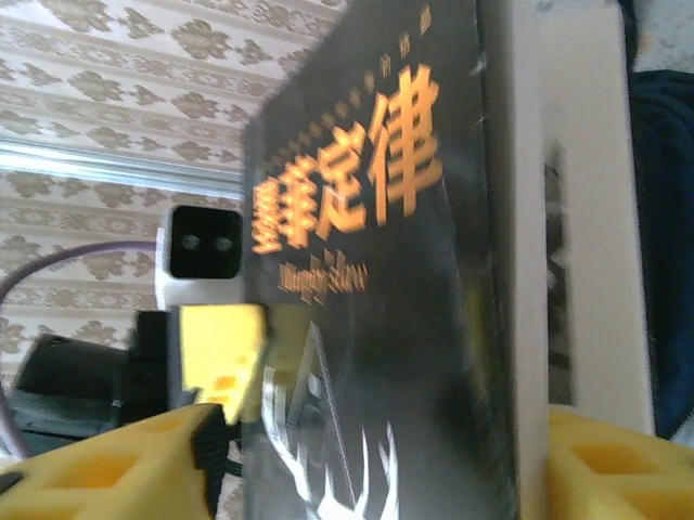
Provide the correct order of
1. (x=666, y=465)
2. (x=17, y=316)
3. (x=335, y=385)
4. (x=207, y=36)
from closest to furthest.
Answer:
(x=666, y=465)
(x=335, y=385)
(x=207, y=36)
(x=17, y=316)

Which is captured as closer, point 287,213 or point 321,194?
point 321,194

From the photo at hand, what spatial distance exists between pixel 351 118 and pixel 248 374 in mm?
105

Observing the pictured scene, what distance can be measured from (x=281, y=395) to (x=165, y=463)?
3.08 inches

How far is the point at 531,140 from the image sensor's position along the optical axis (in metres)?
0.068

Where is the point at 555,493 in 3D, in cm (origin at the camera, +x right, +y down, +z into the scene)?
(3.1, 3.6, 6.4)

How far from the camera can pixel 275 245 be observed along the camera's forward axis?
15.1 centimetres

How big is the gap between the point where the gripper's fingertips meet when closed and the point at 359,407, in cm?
0.5

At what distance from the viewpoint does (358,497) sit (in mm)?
98

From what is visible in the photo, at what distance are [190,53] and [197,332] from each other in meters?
0.512

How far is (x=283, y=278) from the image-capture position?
144mm

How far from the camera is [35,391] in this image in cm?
23.4

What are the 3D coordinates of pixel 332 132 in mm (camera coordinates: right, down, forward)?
(-5, -35, 116)

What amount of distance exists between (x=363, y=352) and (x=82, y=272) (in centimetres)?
80.6

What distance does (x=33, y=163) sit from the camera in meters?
0.745

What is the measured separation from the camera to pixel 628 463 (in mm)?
68

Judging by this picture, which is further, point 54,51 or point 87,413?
point 54,51

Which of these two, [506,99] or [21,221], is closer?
[506,99]

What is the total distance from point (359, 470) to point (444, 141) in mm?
75

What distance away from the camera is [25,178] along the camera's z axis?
0.748 metres

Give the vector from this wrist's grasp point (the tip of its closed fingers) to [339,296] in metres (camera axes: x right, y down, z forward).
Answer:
(-0.004, -0.026, 0.016)

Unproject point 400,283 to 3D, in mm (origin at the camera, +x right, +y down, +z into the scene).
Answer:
(10, 5, 87)

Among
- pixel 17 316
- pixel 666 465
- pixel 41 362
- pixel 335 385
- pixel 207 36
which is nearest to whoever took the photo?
pixel 666 465

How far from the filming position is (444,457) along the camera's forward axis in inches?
2.92

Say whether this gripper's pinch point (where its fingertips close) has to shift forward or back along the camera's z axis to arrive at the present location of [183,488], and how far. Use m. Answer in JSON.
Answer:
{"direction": "back", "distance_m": 0.021}

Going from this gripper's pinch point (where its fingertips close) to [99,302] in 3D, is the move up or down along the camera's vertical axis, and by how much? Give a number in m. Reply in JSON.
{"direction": "down", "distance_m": 0.041}

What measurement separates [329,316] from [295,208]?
4.1 cm
